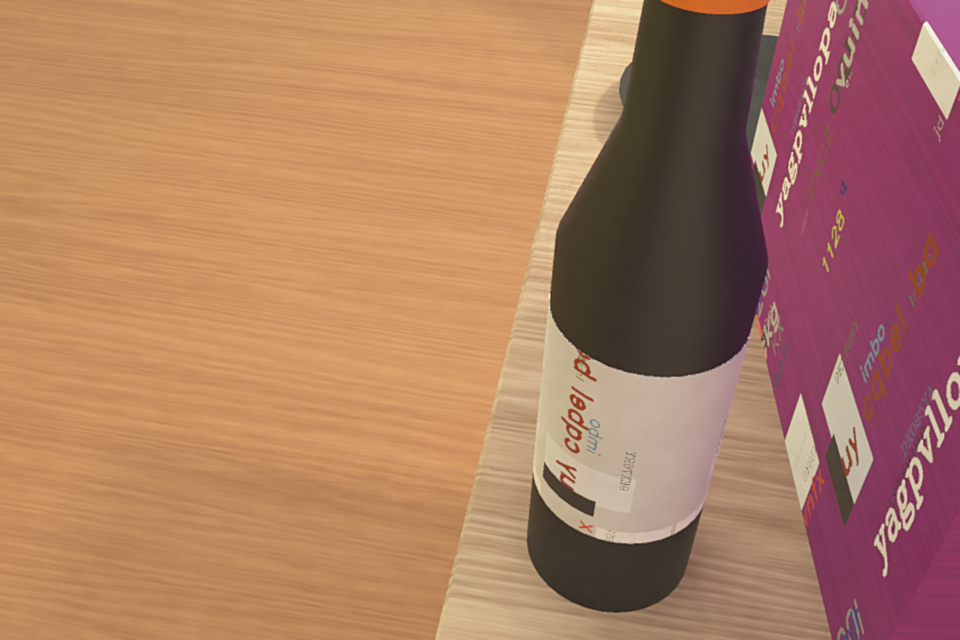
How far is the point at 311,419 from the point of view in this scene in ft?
4.536

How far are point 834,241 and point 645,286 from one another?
0.450ft

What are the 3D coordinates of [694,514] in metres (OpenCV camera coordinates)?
(0.071, 0.064, 0.340)

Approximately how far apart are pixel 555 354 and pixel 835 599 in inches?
5.48

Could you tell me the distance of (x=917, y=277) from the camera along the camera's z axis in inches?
11.72

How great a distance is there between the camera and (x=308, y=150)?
188.7 cm

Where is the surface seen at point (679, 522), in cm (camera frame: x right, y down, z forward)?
(6.5, 6.6, 33.4)

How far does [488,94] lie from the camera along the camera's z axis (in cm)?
206.3

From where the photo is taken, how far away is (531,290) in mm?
492

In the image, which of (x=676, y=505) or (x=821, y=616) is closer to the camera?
(x=676, y=505)

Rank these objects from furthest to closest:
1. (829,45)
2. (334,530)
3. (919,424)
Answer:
(334,530), (829,45), (919,424)

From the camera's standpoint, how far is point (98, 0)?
7.664 ft

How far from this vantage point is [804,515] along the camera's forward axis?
1.284 ft

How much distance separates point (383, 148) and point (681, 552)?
5.305ft

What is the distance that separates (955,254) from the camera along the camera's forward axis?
0.274 meters

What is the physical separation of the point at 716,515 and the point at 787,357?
0.251 feet

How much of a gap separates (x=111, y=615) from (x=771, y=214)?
37.53 inches

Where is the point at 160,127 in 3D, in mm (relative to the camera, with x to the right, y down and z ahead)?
(-599, -361, 1932)

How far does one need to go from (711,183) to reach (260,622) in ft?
3.320

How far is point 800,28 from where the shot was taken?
0.432 metres

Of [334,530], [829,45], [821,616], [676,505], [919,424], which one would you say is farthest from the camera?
[334,530]

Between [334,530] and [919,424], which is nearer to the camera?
[919,424]

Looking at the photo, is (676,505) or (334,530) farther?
(334,530)
